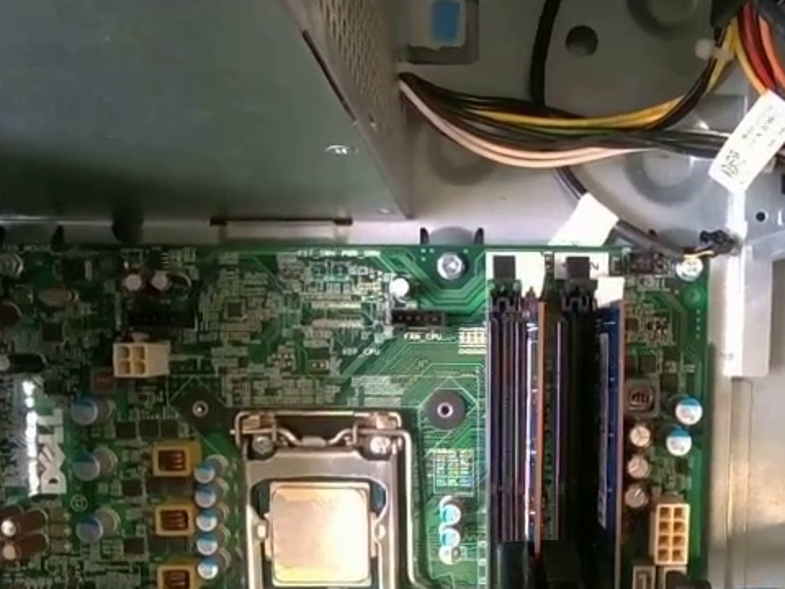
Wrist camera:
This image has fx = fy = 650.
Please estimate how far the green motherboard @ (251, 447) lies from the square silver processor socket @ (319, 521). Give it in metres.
That's roughly 0.030 metres.
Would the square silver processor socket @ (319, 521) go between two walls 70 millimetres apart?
yes
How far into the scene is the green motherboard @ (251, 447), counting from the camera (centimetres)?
Around 19.5 centimetres.
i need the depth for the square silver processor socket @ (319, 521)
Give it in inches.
Depth: 7.7 inches.
